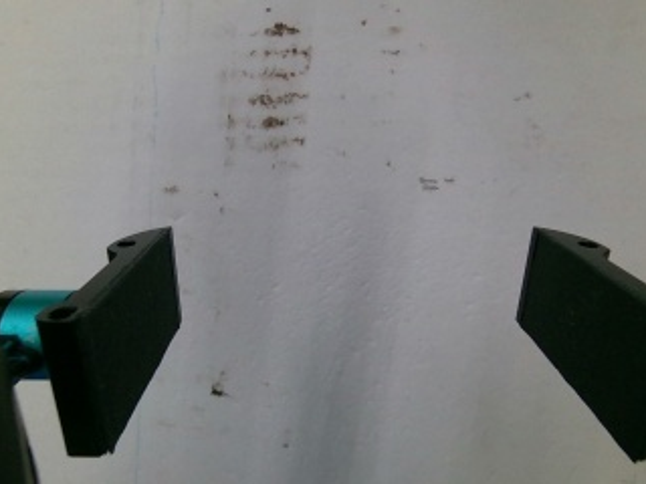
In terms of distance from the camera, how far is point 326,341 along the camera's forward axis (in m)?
0.213

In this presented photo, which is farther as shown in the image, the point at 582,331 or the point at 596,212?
the point at 596,212

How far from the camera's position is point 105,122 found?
21.7 cm

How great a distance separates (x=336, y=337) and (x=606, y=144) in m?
0.154

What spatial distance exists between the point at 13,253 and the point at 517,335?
256 millimetres

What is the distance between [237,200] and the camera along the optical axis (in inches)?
8.41

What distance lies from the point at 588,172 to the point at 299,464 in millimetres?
196

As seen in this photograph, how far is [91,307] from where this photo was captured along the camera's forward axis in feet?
0.225

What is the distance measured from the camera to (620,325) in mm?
75

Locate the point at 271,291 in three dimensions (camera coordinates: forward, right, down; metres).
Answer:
(0.214, -0.025, 0.024)

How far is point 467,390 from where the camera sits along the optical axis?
0.210 metres

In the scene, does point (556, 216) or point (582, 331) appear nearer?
point (582, 331)

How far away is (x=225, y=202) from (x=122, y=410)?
0.481ft

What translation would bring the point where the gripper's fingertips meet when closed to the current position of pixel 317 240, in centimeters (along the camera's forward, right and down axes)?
(9.8, -0.9, -0.8)

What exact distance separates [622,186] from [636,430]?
0.550ft

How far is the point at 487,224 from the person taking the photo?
207 mm

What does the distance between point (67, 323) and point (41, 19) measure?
226mm

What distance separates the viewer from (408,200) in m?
0.209

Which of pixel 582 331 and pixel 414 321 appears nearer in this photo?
pixel 582 331

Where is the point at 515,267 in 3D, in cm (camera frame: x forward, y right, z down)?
(20.7, 9.0, 1.2)

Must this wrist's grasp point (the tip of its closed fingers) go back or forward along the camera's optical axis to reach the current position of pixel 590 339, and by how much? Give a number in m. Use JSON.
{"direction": "back", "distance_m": 0.031}

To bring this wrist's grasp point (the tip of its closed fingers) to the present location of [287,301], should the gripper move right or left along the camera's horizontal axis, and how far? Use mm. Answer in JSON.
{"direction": "left", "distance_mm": 24}

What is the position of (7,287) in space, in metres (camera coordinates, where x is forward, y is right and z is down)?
(0.222, -0.165, 0.024)

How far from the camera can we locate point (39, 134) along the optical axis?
22.0 cm

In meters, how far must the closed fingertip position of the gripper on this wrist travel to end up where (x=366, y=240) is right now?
0.098
